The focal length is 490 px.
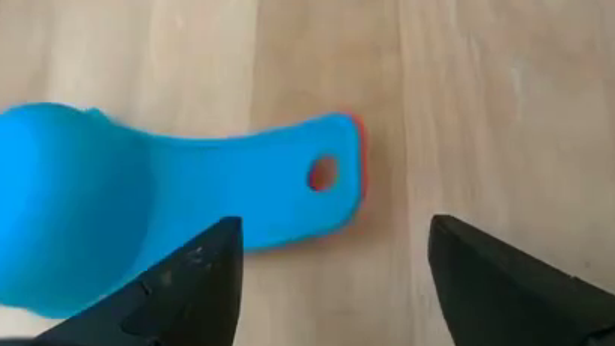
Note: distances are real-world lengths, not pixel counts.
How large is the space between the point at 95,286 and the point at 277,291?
5.7 cm

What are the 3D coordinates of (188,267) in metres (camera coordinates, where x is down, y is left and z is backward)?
(0.015, 0.019, -0.079)

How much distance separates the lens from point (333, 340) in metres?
0.12

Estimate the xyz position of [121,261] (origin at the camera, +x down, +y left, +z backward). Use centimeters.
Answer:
(2.6, 5.6, -14.6)

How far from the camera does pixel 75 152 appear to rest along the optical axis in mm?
132

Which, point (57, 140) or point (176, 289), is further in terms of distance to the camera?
point (57, 140)

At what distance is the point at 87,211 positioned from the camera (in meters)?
0.13

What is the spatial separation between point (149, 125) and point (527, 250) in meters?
0.12

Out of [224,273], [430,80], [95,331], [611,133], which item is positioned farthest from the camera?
[430,80]

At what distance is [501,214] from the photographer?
0.379 ft

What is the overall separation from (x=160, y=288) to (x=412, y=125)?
0.08m

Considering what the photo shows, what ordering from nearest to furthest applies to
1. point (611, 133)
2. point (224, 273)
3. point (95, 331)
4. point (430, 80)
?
point (95, 331)
point (224, 273)
point (611, 133)
point (430, 80)

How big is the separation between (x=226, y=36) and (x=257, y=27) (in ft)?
0.04

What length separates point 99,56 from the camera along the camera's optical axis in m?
0.19

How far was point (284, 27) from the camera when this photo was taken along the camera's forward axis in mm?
159

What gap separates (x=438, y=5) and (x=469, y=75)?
0.03 meters

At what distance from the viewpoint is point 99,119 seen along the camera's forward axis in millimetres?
146

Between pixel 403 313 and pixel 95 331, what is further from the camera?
pixel 403 313

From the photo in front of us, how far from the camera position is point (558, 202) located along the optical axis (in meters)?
0.11

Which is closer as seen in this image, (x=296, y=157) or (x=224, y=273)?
(x=224, y=273)

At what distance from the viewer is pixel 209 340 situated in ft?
0.26

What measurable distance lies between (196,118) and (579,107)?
4.38 inches

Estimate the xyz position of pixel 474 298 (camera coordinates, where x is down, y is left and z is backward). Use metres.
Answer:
(0.022, -0.029, -0.087)
